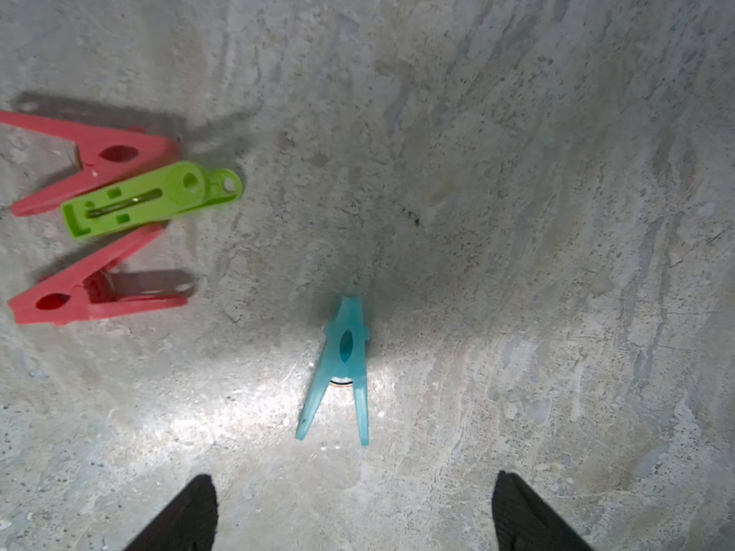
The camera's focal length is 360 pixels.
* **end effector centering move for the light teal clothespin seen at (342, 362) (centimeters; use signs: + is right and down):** [-0.1, -0.4]
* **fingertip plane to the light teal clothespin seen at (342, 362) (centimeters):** 4.8
